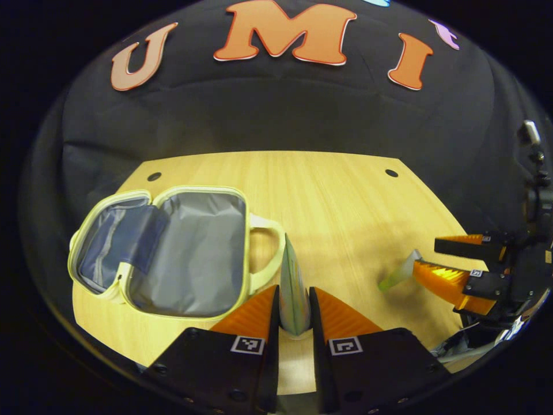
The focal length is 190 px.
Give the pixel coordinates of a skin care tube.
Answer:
(294, 288)

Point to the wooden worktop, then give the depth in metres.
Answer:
(342,196), 0.481 metres

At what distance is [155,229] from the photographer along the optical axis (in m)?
0.344

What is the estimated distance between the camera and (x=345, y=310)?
97mm

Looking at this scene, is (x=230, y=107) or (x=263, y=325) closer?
(x=263, y=325)

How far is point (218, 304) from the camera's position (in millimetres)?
266

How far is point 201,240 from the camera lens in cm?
36.8

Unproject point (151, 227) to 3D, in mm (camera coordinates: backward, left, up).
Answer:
(-330, 271, -48)

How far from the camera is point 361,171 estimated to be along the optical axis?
1.906ft

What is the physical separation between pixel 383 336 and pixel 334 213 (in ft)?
1.278

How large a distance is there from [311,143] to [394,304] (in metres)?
0.598

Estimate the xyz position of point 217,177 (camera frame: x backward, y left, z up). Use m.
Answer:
(-0.540, 0.183, 0.105)

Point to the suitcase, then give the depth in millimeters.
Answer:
[169,251], 337 millimeters

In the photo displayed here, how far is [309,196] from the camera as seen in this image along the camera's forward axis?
1.572 ft

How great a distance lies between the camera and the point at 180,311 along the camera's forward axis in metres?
0.245

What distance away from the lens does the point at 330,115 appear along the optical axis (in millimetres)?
524

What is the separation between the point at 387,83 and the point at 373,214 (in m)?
0.531

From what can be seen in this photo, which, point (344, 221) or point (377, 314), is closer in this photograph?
point (377, 314)

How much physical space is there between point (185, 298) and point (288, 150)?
591 mm
